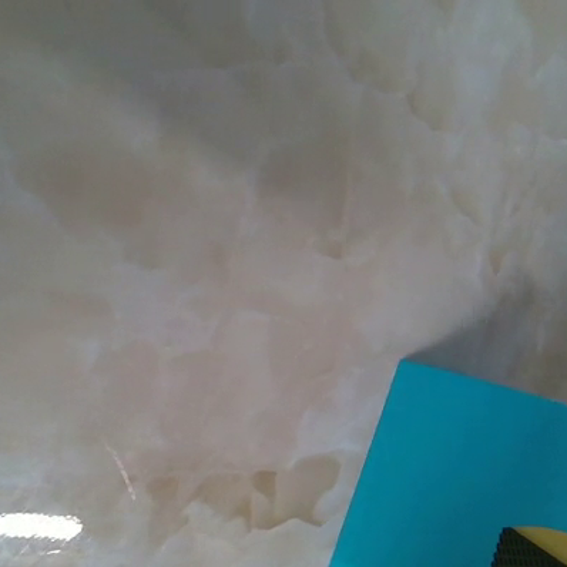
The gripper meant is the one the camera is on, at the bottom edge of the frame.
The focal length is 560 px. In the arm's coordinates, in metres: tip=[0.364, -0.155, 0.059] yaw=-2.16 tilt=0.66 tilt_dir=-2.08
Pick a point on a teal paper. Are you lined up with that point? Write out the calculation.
Teal paper: at (472, 456)
Going straight down, the gripper lands at: (99, 437)
Error right in the image ≈ 0.115 m
Error up in the image ≈ -0.036 m
Image right, in the arm's axes = (cos(yaw), sin(yaw)) = (cos(-2.16), sin(-2.16)) = (-0.556, -0.831)
Image up, in the arm's axes = (-sin(yaw), cos(yaw)) = (0.831, -0.556)
Move = error right × image right + error up × image up = 0.115 × (-0.556, -0.831) + (-0.036) × (0.831, -0.556) = (-0.094, -0.076) m
New position = tip + move = (0.364, -0.155) + (-0.094, -0.076) = (0.270, -0.231) m
Distance to move = √((-0.094)² + (-0.076)²) = 0.121 m
Lined up (within 0.02 m)? 0.121 ≥ 0.02, so no
